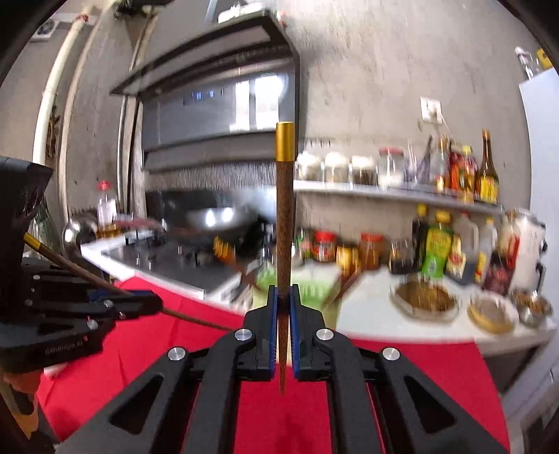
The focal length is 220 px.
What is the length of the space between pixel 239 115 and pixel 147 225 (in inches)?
21.47

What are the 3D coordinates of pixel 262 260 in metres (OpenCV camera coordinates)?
(-0.072, 0.080, 0.788)

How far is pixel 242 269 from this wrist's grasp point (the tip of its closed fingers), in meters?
0.177

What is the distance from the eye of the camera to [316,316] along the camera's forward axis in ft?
0.309

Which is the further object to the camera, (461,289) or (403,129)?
(403,129)

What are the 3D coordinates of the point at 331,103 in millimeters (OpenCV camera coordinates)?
(187, -512, 682)

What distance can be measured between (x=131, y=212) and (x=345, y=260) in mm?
1384

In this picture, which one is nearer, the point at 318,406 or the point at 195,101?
the point at 318,406

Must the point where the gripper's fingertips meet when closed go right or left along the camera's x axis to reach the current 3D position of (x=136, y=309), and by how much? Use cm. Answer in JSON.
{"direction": "left", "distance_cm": 10.8}

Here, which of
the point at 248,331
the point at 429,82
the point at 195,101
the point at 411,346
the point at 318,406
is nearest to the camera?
the point at 248,331

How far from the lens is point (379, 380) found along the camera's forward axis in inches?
2.30

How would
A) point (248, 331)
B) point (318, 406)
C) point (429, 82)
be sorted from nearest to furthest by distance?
point (248, 331) → point (318, 406) → point (429, 82)

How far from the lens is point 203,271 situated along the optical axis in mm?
672

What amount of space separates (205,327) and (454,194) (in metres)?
0.807

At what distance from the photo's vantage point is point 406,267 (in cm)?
66.8

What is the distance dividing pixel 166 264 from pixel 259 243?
400 mm

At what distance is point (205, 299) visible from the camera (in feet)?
1.751

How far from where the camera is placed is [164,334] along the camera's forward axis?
1.234 ft

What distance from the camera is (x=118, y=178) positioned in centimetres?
104.5

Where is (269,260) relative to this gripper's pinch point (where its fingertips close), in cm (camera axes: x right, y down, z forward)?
(-4.5, 4.1, 63.2)

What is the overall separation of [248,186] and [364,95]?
0.601 meters

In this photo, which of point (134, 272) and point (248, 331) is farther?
point (134, 272)

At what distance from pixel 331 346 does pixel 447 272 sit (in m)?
0.816

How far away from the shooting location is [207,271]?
673 millimetres

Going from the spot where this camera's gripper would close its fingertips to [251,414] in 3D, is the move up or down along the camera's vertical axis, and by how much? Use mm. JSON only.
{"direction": "down", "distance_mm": 214}

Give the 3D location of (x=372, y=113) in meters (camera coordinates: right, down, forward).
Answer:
(0.331, -0.460, 0.644)

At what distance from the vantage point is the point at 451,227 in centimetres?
60.3
